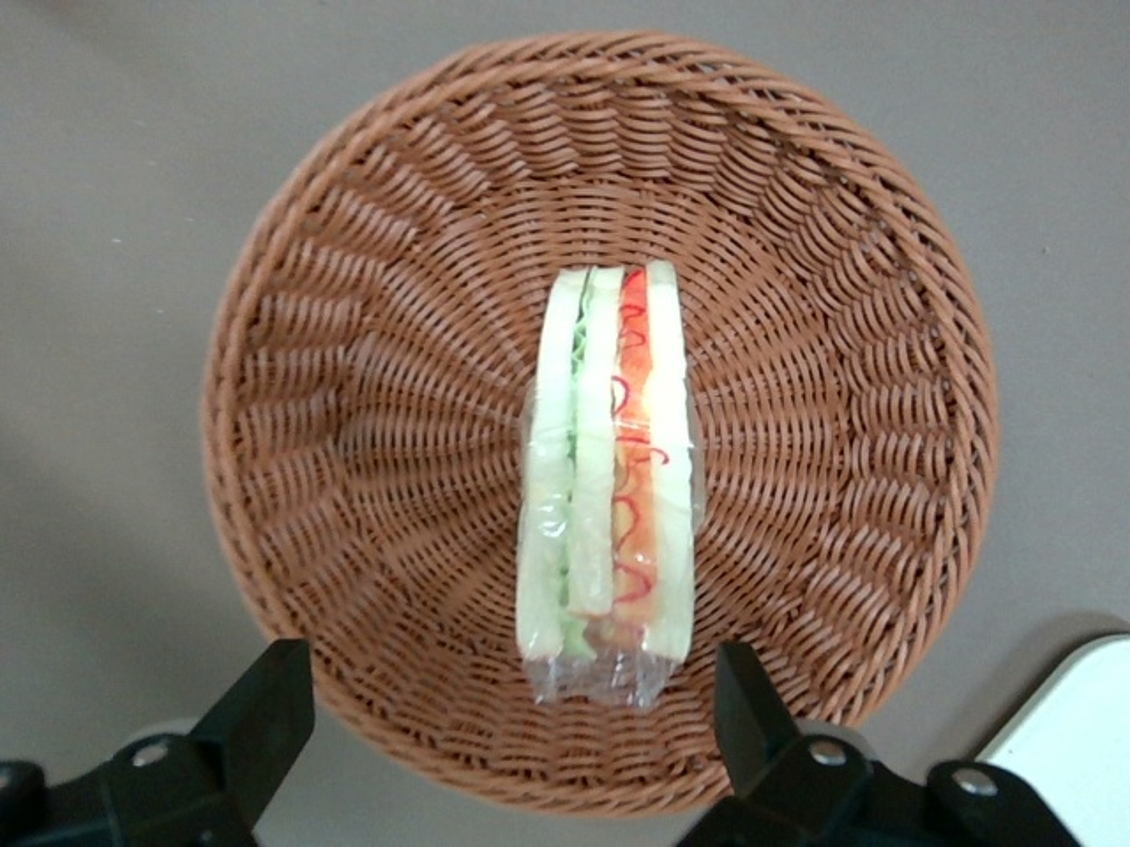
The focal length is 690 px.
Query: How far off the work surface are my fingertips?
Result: 14.9 cm
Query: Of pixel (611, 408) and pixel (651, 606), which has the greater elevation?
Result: pixel (651, 606)
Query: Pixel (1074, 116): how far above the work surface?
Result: 0.0 cm
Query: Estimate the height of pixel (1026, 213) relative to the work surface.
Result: 0.0 cm
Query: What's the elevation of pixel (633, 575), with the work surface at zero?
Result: 12.0 cm
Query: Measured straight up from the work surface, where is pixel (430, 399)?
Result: 1.7 cm
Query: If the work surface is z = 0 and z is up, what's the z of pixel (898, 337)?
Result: 4.1 cm
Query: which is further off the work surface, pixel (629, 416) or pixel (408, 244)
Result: pixel (629, 416)
